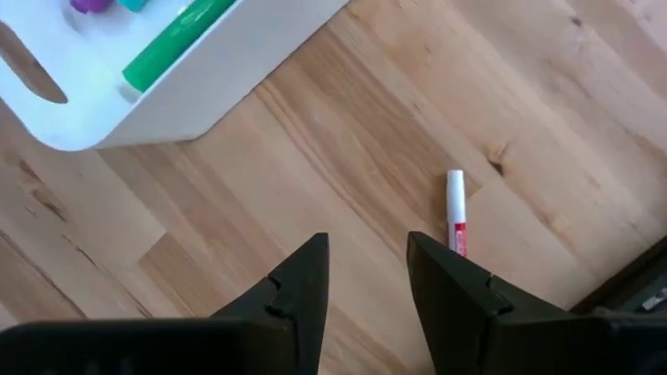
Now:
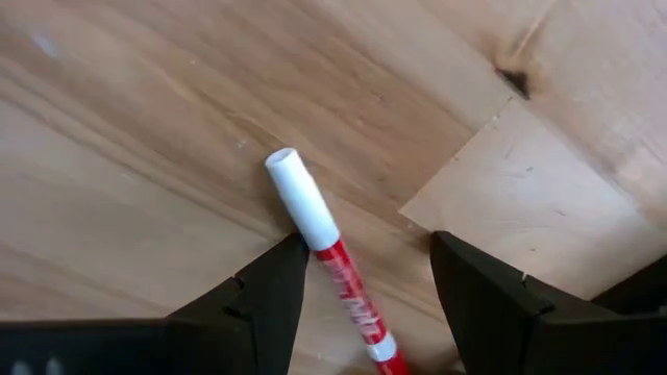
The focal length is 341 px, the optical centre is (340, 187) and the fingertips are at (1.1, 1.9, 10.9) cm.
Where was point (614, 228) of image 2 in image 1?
[557, 259]
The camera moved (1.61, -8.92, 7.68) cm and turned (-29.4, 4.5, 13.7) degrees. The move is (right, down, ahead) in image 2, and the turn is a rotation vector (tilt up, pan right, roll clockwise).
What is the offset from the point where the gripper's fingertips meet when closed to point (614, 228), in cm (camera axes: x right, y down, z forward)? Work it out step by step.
In image 1: (557, 259)
Lens distortion: small
With the camera's turn undone = (557, 259) rotated by (29.4, -4.5, -13.7) degrees = (523, 29)
Shift in y = 29 − 228 = -199 px
Pixels from centre = 29 − 187 = -158 px
Depth = (focal length × move down − pixels from centre × move ahead) ÷ shift = (341 × (-8.92) − (-158) × 7.68) ÷ (-199) = (-3041.72 − (-1213.44)) ÷ (-199) = -1828.28 ÷ (-199) = 9.2 cm
Right of the camera = (x − centre x) × depth ÷ focal length = (614 − 340) × 9.2 ÷ 341 = 7.4 cm
Down from the camera = (y − centre y) × depth ÷ focal length = (228 − 187) × 9.2 ÷ 341 = 1.1 cm
From the fingertips = (right, down, depth) − fingertips = (7.4, 1.1, 9.2) − (1.1, 1.9, 10.9) = (6.3, -0.8, -1.7) cm
Is that point where the fingertips would close? no
